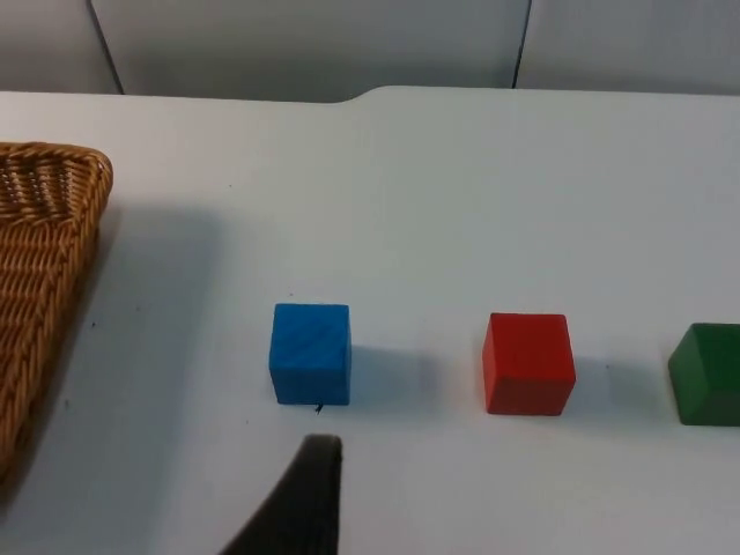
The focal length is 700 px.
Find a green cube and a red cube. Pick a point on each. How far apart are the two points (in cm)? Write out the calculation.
Green cube: at (708, 374), depth ≈ 41.7 cm
Red cube: at (527, 364), depth ≈ 41.7 cm
Difference across the image ≈ 10.5 cm
Depth difference = 41.7 − 41.7 = 0.0 cm
Straight-line distance = √(difference across the image² + depth difference²) = √(10.5² + 0.0²) = 10.5 cm
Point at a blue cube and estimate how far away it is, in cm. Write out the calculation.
Pixel: (310, 353)
Edges: (308, 403), (311, 304)
Size in the image = √((311 − 308)² + (403 − 304)²) = 99 px
Actual size ≈ 6.4 cm
Depth = focal length × actual size ÷ size in the image = 700 × 6.4 ÷ 99 = 45.3 cm
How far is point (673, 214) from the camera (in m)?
0.556
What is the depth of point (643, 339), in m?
0.486
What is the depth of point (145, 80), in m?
0.705
